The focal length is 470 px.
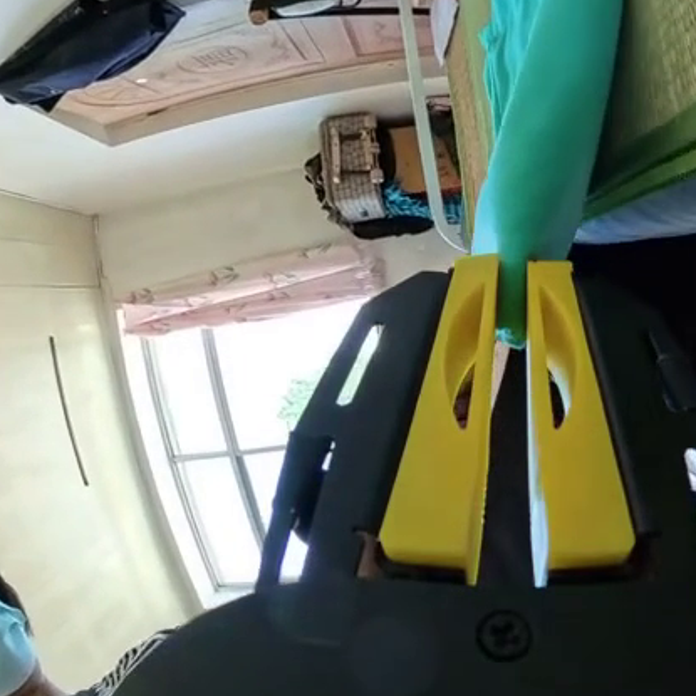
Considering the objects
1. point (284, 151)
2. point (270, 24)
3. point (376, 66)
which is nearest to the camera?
point (270, 24)

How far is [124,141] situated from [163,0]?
1.536 metres

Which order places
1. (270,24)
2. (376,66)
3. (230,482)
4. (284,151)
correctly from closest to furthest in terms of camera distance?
(270,24)
(376,66)
(284,151)
(230,482)

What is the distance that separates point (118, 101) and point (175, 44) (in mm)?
758

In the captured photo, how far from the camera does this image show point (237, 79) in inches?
96.36

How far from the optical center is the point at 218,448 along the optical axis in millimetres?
4524

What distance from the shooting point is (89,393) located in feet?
13.321

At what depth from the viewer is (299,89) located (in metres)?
2.563

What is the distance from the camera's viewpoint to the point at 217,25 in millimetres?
1762

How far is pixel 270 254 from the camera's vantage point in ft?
12.980

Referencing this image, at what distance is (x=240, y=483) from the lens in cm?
452.6

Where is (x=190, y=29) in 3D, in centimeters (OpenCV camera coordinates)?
(-77.6, -128.9, 174.6)

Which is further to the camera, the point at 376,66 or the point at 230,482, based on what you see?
the point at 230,482

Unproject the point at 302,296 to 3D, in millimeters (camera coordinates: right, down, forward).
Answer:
(-368, -403, 3834)

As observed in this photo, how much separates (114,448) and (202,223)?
2133mm

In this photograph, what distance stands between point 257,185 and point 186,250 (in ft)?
2.807

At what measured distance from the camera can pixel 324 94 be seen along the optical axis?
2570mm

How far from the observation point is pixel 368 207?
3086 millimetres

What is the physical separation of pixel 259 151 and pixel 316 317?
140.8 cm

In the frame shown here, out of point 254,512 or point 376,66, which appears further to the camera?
point 254,512

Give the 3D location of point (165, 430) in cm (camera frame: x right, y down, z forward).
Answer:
(-179.0, 80.3, 457.5)

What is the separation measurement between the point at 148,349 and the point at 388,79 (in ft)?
10.777
